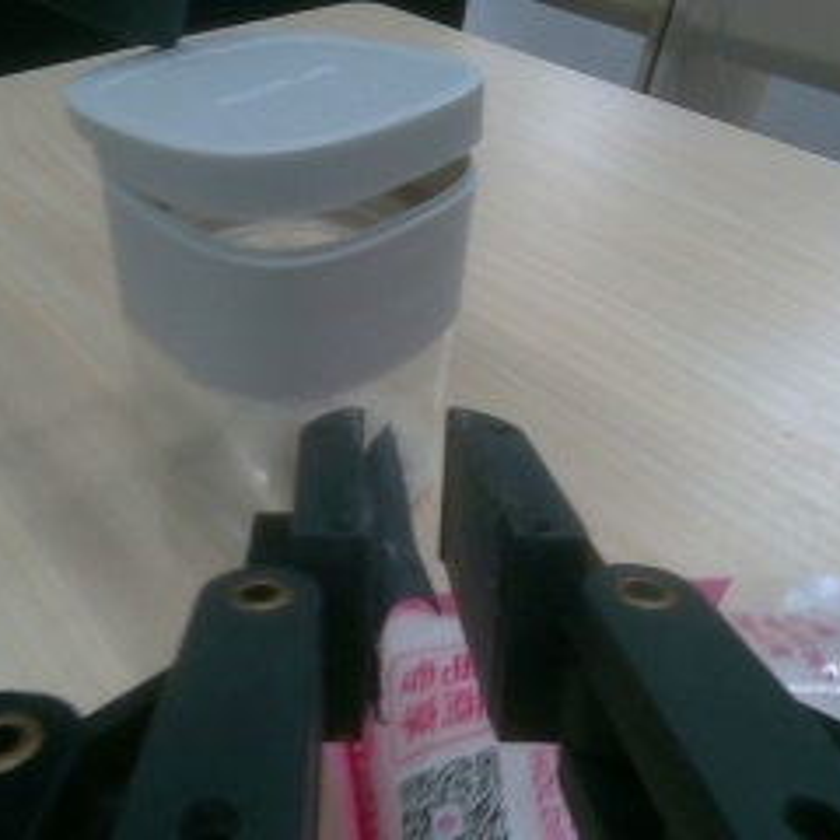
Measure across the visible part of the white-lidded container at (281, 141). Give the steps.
Real size ~ 7.9 cm
Edge pixels: (123, 309), (468, 229)
Size in the image = sqrt((468 - 123)**2 + (309 - 229)**2) = 354 px
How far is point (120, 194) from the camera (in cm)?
15.6
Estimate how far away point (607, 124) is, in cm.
44.8
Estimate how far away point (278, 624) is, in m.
0.07
